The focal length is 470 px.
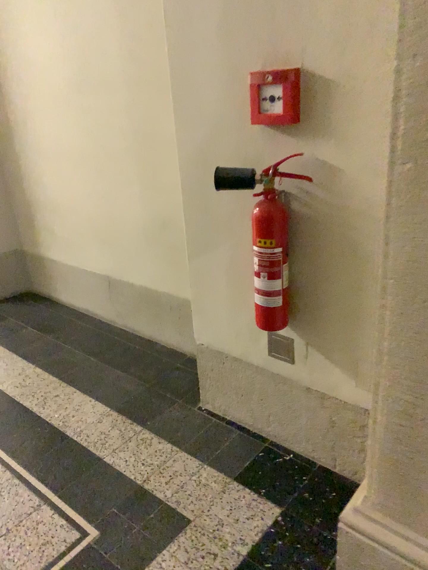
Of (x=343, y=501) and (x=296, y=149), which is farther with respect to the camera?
(x=343, y=501)

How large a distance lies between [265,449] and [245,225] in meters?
0.83

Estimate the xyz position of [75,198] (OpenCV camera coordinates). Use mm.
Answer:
(-731, -430, 2525)

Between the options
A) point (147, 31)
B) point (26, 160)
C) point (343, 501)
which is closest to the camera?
point (343, 501)

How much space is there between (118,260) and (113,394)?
0.72 metres

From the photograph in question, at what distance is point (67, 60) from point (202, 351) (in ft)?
4.83

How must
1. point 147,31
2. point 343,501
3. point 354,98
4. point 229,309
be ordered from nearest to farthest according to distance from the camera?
point 354,98 → point 343,501 → point 229,309 → point 147,31

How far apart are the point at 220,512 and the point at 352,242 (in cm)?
92

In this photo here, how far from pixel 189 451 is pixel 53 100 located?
70.4 inches

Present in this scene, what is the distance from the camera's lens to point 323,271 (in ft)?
4.47

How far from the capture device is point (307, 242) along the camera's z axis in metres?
1.36

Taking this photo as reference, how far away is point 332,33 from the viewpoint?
112 cm

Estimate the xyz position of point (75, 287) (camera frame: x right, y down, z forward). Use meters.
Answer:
(-0.82, 0.05, 2.85)

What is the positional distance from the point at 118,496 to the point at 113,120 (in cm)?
153

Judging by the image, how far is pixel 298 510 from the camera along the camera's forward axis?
146 centimetres

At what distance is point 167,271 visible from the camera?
225cm

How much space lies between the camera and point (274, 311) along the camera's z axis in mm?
1458

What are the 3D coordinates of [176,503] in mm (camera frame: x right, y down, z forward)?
(-119, 724, 1527)

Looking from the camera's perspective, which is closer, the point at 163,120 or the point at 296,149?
the point at 296,149

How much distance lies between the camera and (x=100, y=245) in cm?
253

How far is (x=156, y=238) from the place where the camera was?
7.26ft

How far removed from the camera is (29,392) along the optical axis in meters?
2.15

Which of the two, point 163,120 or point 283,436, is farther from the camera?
point 163,120
